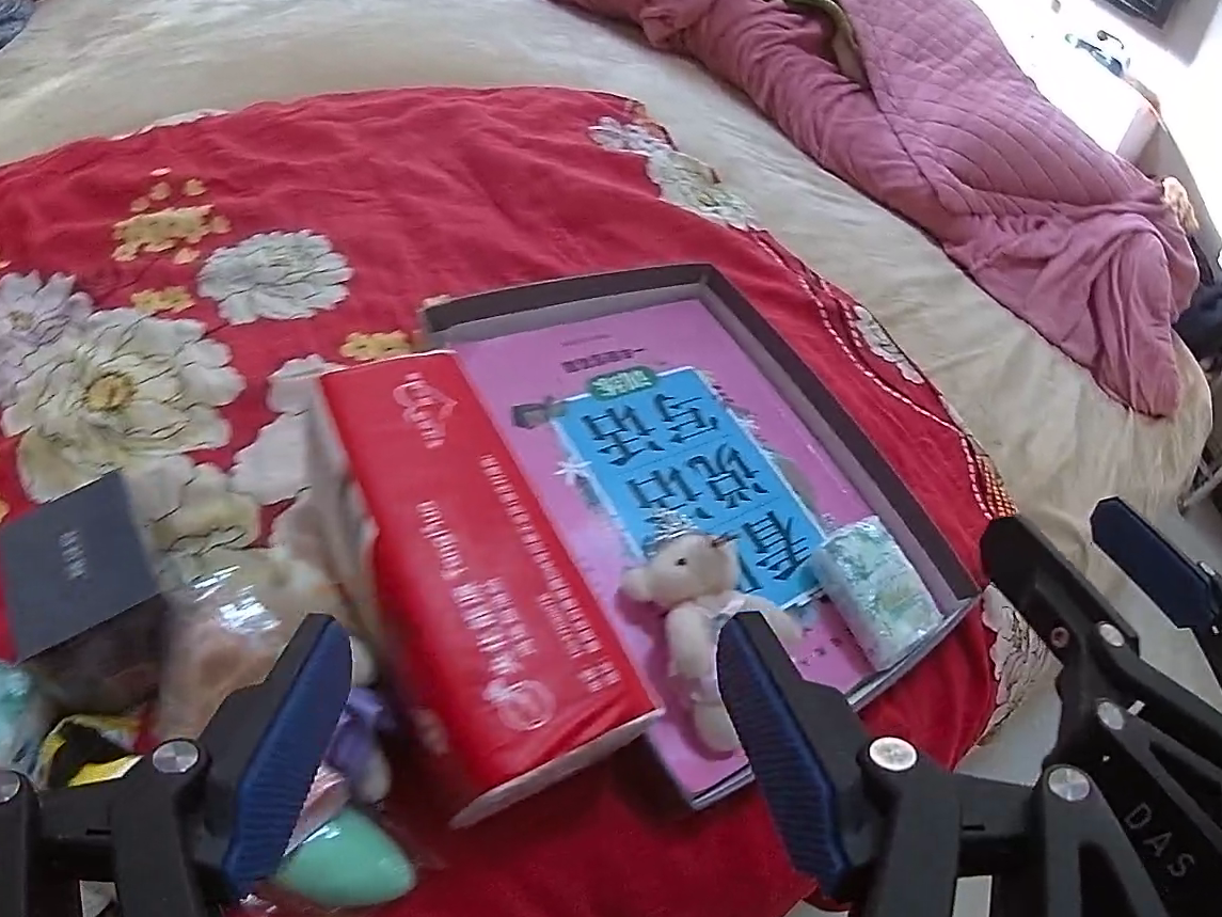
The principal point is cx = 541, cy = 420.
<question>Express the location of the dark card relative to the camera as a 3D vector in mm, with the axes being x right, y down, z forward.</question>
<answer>(-187, 46, 217)</answer>
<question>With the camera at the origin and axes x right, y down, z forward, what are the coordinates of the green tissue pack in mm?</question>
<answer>(175, 71, 307)</answer>
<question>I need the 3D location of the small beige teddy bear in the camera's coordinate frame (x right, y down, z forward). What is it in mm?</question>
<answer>(68, 72, 279)</answer>
